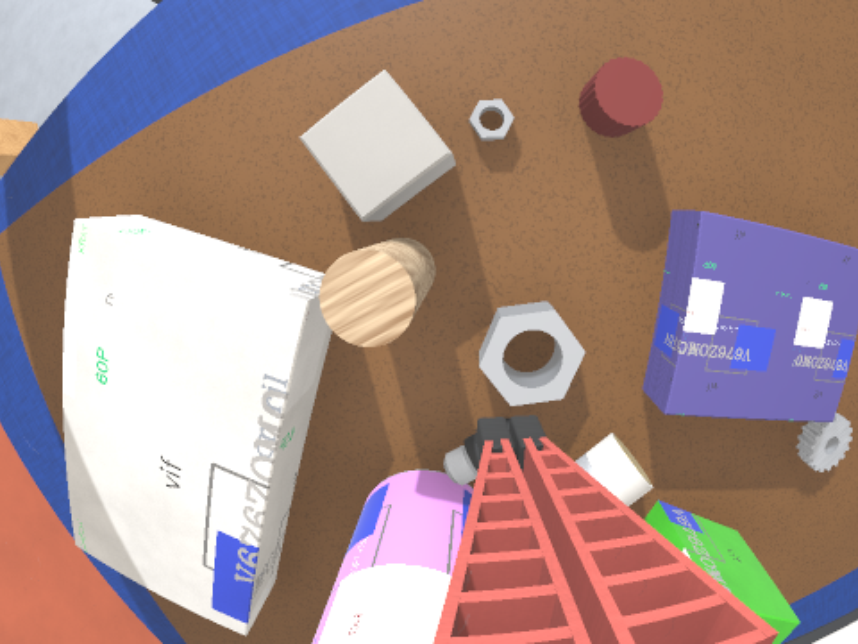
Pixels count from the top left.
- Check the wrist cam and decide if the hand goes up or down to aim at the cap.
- up
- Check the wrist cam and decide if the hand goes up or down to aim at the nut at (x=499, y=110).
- up
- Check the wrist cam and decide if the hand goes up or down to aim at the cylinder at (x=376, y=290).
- up
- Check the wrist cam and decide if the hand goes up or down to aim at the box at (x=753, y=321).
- up
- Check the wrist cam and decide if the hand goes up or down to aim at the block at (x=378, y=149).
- up
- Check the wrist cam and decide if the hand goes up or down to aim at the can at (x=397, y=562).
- down
